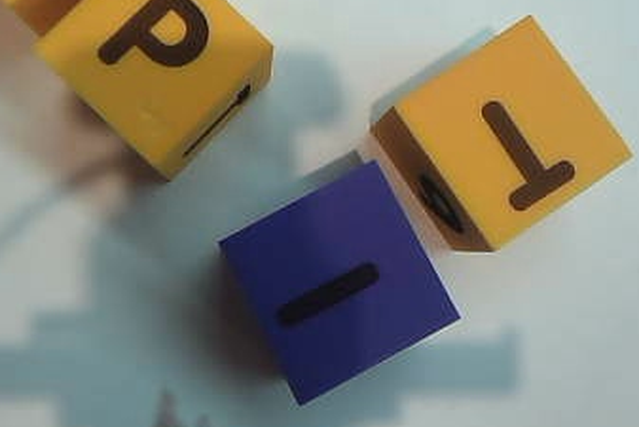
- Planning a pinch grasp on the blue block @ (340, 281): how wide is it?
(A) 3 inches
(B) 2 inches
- (B)
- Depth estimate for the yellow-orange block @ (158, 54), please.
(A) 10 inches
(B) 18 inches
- (A)
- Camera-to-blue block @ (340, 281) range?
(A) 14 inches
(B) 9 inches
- (B)
